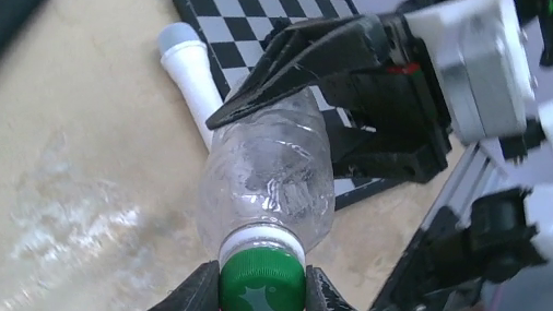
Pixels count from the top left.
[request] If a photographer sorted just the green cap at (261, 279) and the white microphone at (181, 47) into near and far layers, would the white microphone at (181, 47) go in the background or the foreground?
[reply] the background
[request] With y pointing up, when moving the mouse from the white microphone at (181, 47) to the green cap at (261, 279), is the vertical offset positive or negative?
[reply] negative
